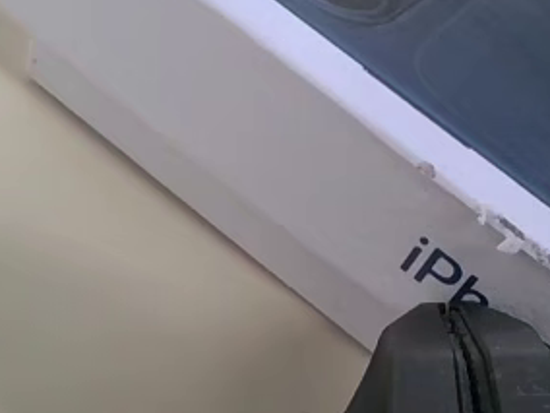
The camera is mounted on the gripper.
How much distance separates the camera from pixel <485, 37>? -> 11.7 cm
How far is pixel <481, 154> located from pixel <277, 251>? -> 3.8 cm
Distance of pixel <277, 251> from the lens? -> 11.9 cm
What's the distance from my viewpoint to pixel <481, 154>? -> 9.4 cm
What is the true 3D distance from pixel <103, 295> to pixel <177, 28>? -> 4.0 cm
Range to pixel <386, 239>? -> 9.9 cm
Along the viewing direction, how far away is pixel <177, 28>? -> 10.4 cm
